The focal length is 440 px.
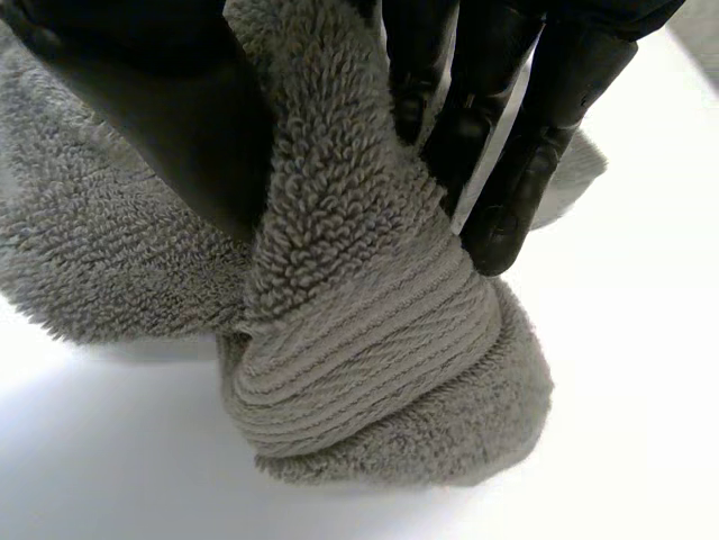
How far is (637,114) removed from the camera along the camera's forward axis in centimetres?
46.7

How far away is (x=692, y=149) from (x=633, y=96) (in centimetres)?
8.8

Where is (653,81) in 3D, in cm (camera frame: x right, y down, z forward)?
(34.8, -21.6, 51.2)

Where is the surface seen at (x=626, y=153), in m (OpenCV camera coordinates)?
(0.266, -0.111, 0.431)

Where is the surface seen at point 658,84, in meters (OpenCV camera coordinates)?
(0.356, -0.213, 0.514)

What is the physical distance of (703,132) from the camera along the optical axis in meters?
0.506

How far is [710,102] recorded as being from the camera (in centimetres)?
54.2

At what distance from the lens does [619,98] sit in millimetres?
467

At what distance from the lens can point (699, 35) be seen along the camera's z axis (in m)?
0.581

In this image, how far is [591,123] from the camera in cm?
43.3

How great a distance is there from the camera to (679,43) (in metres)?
0.597

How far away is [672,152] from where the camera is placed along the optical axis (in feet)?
1.515

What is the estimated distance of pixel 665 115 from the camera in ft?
1.606
